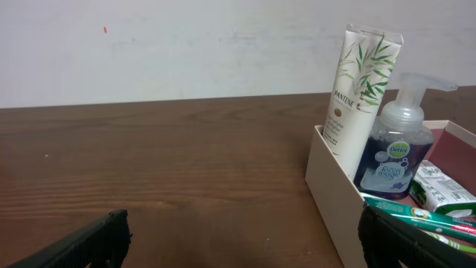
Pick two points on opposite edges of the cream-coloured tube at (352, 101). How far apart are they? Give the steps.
Actual span ≈ 5.0 cm
Edges: (331, 96), (378, 107)
Span in the image = √((378 - 331)² + (107 - 96)²) = 48 px
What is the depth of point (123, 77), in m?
0.566
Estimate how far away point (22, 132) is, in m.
0.477
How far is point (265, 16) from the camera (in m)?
0.531
